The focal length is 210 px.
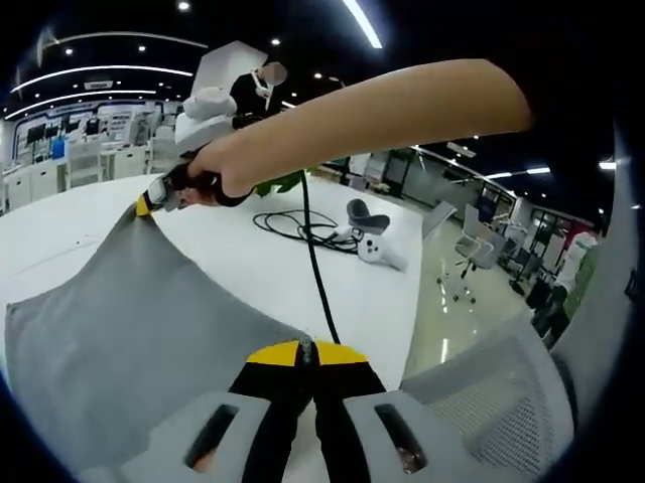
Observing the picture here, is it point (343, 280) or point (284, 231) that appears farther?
point (284, 231)

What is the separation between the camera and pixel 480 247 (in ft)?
6.309

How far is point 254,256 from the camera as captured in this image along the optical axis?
1.360 feet

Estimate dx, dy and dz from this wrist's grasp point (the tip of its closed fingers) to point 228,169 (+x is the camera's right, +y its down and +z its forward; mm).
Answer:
(-77, -119, 50)

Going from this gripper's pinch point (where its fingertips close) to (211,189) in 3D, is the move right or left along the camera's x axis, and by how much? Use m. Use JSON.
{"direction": "left", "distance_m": 0.117}

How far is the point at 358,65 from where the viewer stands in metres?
2.725

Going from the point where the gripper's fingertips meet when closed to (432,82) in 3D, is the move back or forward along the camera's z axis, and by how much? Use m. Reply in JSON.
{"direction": "back", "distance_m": 0.029}

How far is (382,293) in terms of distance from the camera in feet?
1.346

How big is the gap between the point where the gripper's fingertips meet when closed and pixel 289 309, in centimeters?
19.2

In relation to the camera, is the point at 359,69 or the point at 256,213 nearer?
the point at 256,213

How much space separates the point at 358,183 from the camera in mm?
3219

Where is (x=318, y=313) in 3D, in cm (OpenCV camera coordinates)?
(0.4, 10.3, 31.5)

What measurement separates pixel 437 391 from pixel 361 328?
6.16 inches

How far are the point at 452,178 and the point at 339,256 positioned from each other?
6.201m

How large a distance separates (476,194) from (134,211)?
675.6 centimetres

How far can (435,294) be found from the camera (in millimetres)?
2189

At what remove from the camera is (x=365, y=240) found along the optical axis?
0.530 meters

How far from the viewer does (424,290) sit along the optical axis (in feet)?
7.326

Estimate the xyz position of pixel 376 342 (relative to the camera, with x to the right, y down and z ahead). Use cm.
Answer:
(8.9, 14.3, 28.4)

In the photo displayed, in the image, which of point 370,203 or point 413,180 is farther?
point 413,180

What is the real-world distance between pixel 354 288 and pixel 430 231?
79.3 centimetres

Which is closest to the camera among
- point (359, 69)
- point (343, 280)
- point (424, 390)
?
point (424, 390)

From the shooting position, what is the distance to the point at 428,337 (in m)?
1.534

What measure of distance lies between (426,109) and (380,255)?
428 millimetres

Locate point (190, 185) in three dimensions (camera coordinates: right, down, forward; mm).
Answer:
(-144, -69, 209)

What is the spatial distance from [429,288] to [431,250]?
1524mm

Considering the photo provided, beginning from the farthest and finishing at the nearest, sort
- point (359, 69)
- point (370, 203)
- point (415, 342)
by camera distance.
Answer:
point (359, 69) → point (415, 342) → point (370, 203)
